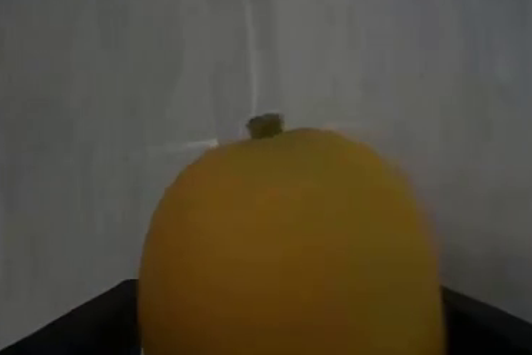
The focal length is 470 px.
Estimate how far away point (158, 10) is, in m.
0.125
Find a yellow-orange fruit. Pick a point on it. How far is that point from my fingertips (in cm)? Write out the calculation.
Where the fingertips would meet: at (282, 298), depth ~ 10.9 cm
Yellow-orange fruit: at (291, 295), depth ~ 6.5 cm
Forward = object depth - fingertip depth = 6.5 - 10.9 = -4.4 cm
Right of the fingertips ~ -0.3 cm
Down from the fingertips ~ -0.8 cm
Straight-line distance = sqrt(forward**2 + right**2 + down**2) = sqrt((-4.4)**2 + (-0.3)**2 + (-0.8)**2) = 4.5 cm
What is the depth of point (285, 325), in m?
0.064
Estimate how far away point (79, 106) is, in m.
0.130
